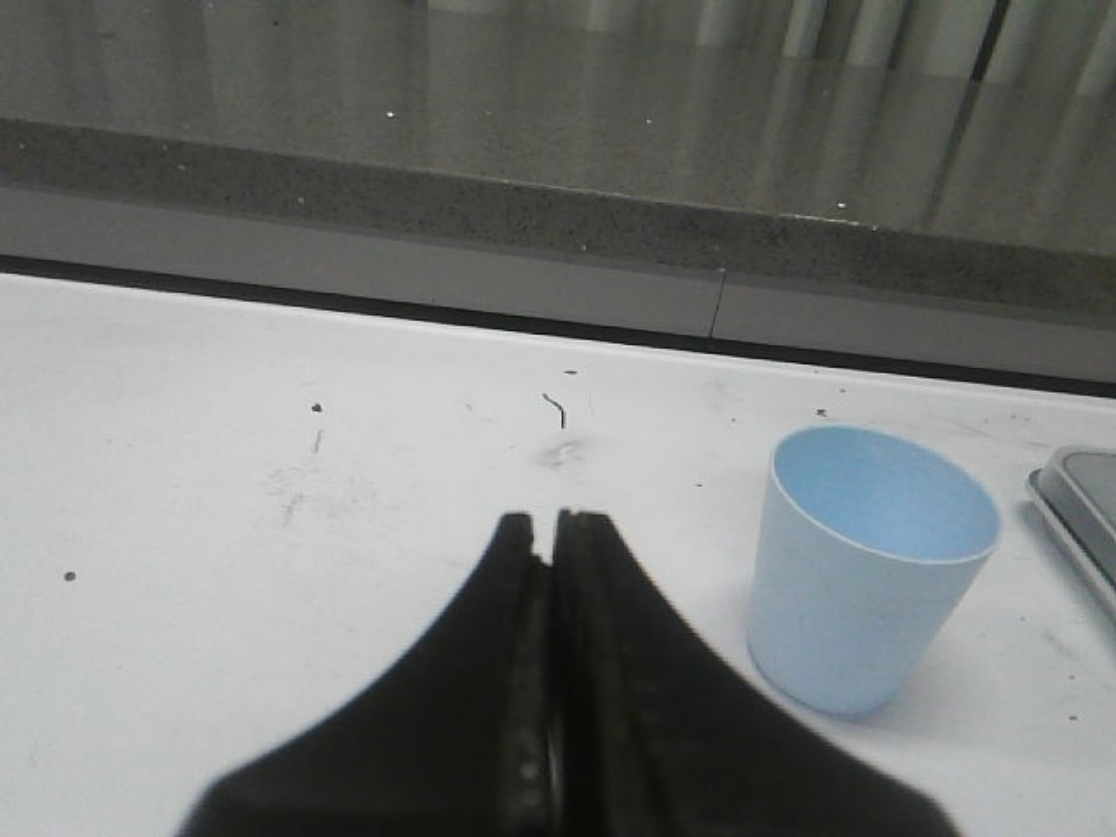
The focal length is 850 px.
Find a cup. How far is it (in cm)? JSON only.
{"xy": [867, 567], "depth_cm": 26.5}
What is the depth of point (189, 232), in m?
0.52
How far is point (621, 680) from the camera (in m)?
0.08
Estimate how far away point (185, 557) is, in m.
0.34
